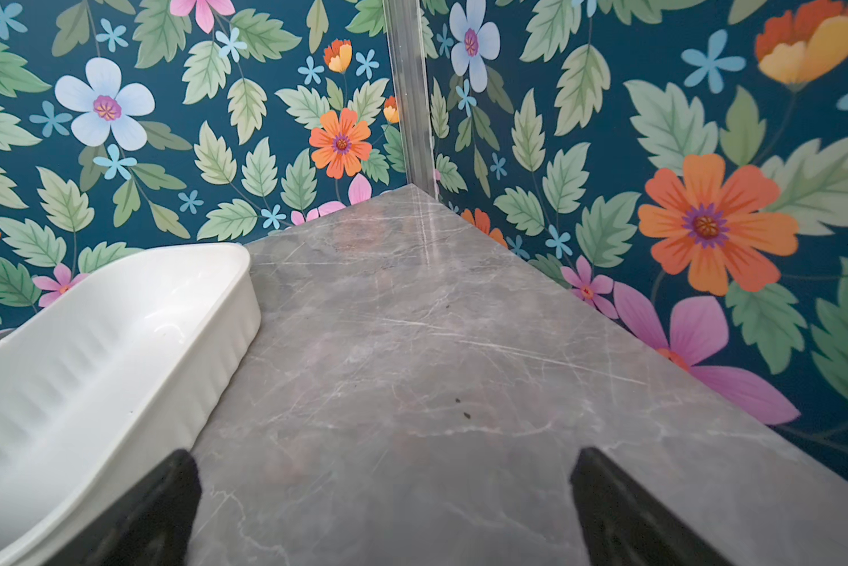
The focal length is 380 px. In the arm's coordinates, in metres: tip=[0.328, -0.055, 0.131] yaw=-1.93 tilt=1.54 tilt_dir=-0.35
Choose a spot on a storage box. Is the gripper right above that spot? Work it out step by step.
Storage box: at (47, 392)
Spot straight below the gripper: below the picture
Offset right in the picture: about -0.277 m
Offset up in the picture: about 0.150 m
Picture right, in the arm's axes = (cos(yaw), sin(yaw)) = (cos(-1.93), sin(-1.93)) = (-0.352, -0.936)
Picture up, in the arm's axes = (-sin(yaw), cos(yaw)) = (0.936, -0.352)
Move = offset right * picture right + offset up * picture up = -0.277 * (-0.352, -0.936) + 0.150 * (0.936, -0.352) = (0.238, 0.206) m
Goal = tip + move = (0.328, -0.055) + (0.238, 0.206) = (0.566, 0.151) m
Length of the move = sqrt(0.238^2 + 0.206^2) = 0.315 m
Lined up (within 0.02 m)? 0.315 >= 0.02, so no
